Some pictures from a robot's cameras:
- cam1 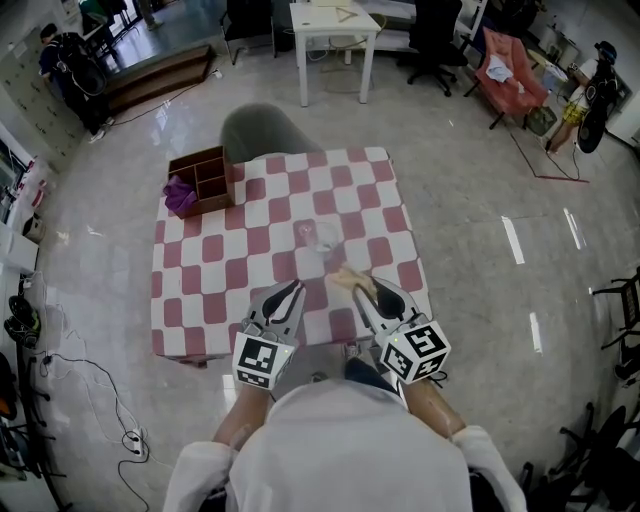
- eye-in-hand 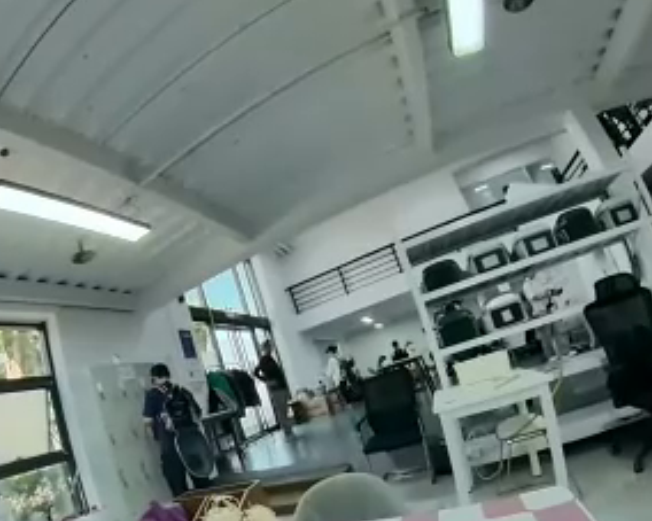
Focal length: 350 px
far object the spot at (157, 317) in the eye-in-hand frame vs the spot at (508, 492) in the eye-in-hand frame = the spot at (157, 317) in the eye-in-hand frame
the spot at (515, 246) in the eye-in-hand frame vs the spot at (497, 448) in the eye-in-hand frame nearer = the spot at (497, 448) in the eye-in-hand frame
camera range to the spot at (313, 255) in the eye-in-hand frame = 5.82 m
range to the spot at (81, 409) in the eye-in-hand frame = 2.56 m
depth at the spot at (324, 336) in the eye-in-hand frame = 5.60 m
